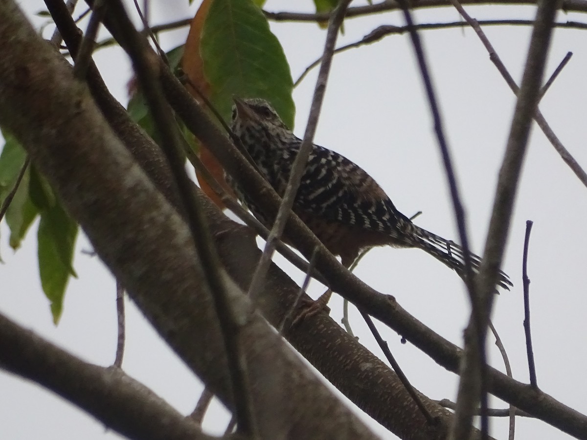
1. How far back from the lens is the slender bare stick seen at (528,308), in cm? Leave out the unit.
61.3
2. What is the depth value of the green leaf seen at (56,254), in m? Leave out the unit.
0.727
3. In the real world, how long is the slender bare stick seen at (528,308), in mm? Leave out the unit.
94
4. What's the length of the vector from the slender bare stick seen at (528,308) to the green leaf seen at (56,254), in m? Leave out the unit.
0.311
